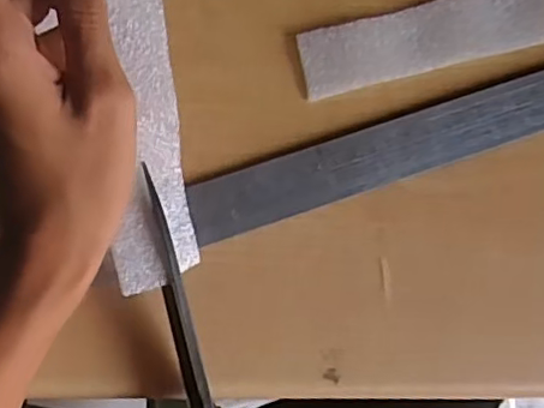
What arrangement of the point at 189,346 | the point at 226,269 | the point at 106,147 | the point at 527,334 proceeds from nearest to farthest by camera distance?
the point at 106,147 < the point at 189,346 < the point at 226,269 < the point at 527,334

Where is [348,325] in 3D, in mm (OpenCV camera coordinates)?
(35, 59, 339)

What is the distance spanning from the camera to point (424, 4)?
1.213 feet

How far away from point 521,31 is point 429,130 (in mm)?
69

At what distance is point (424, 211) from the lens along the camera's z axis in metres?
0.355

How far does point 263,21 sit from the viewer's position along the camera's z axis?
0.350 metres

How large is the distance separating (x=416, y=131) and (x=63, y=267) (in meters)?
0.193

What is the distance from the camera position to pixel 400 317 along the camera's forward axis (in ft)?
1.141

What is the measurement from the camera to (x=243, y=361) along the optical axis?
0.321m

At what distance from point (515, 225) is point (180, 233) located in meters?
0.170

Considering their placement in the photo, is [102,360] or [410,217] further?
[410,217]

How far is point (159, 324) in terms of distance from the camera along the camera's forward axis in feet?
1.025

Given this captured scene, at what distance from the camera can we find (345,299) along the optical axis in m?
0.340

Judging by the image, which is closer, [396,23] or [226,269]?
[226,269]

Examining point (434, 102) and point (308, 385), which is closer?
point (308, 385)

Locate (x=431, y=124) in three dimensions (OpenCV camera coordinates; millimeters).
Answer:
(75, -38, 363)

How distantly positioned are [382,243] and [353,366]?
61 mm

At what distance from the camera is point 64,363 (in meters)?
0.297

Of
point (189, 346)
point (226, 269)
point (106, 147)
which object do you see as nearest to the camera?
point (106, 147)

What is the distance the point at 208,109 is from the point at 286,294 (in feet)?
0.314

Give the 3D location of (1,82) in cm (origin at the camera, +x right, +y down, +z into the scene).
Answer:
(-9.1, -4.1, 22.2)

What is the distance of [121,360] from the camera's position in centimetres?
30.7

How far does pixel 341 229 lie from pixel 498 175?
0.084 metres
